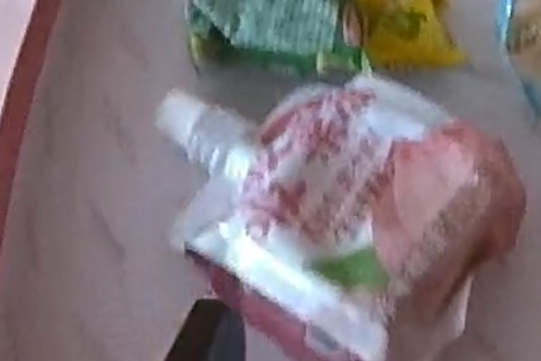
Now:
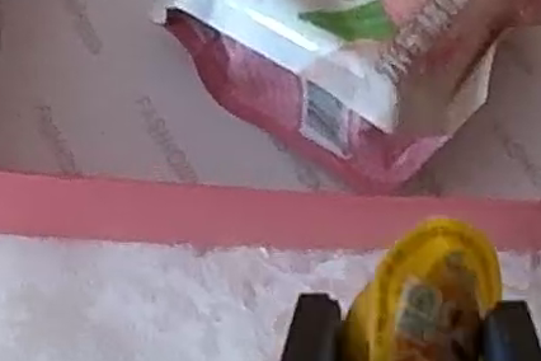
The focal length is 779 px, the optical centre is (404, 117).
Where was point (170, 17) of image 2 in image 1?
[188, 250]
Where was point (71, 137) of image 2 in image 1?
[107, 347]
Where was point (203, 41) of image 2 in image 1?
[218, 271]
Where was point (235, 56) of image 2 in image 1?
[246, 292]
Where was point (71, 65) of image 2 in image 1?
[100, 277]
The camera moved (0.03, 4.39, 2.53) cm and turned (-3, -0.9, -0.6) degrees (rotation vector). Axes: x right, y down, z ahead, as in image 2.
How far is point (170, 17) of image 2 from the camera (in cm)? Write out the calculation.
Same point in image 1: (188, 250)
Lens distortion: too large to triangulate
Estimated depth ~ 16.3 cm
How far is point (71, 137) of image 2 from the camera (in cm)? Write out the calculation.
Same point in image 1: (107, 347)
Lens distortion: too large to triangulate
Estimated depth ~ 16.4 cm
